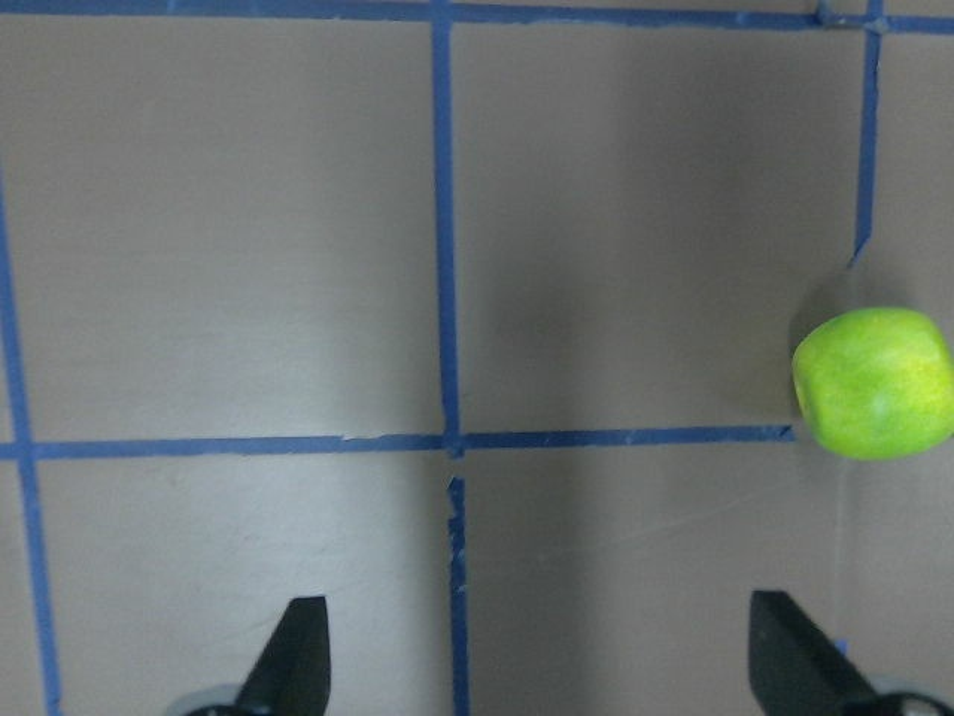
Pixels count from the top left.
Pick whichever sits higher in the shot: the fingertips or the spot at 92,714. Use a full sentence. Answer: The fingertips are higher in the shot.
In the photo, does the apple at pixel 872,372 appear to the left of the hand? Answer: No.
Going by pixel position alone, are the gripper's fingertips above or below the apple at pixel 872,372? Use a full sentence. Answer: In the image, the gripper's fingertips are below the apple at pixel 872,372.
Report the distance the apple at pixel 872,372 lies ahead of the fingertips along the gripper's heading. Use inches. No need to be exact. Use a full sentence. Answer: The gripper's remaining advance to be level with the apple at pixel 872,372 is 8 in.
